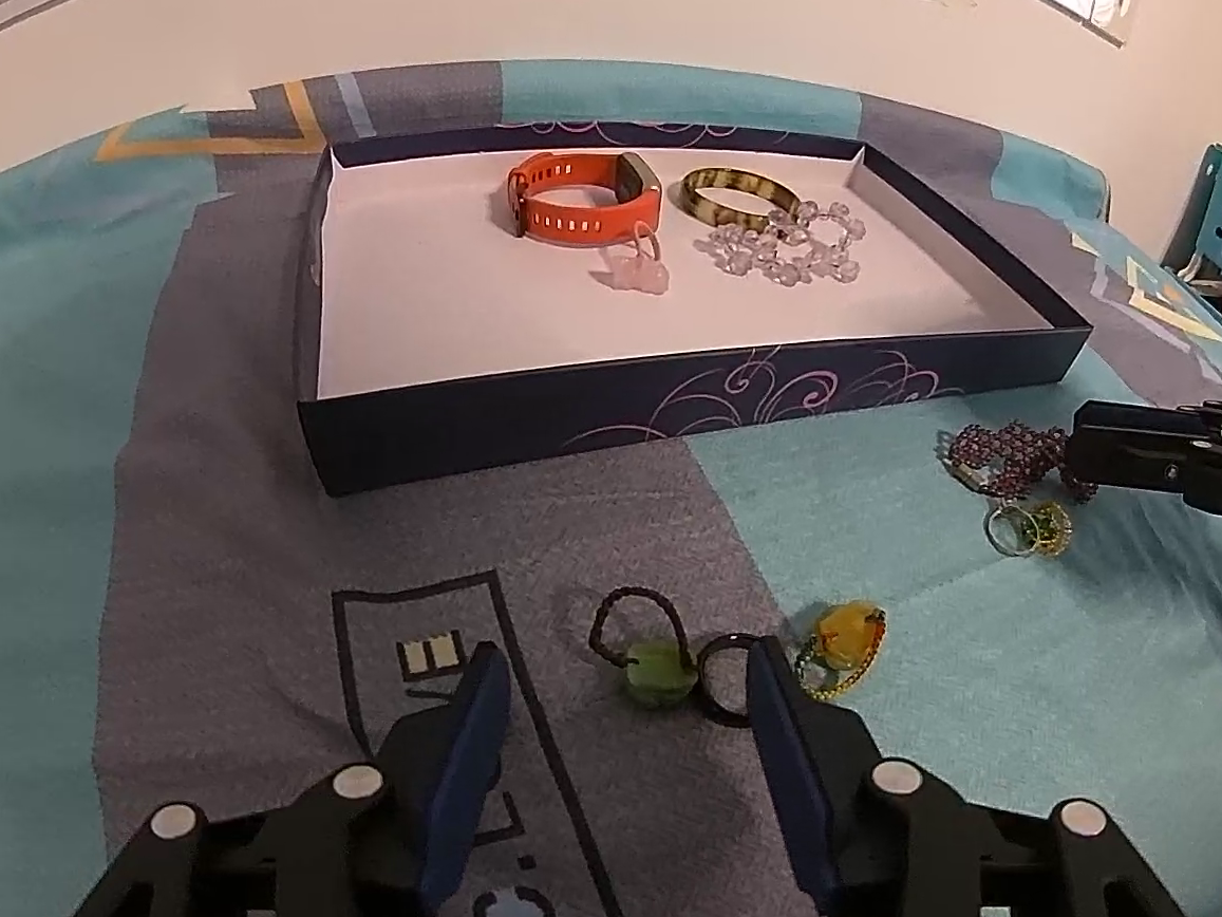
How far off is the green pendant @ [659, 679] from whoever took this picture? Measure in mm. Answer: 133 mm.
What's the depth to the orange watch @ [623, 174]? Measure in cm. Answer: The depth is 26.3 cm.
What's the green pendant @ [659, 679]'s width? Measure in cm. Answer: Around 1.5 cm, I'd say.
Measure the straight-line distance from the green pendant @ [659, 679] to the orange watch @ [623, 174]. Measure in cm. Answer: I'd say 22.1 cm.
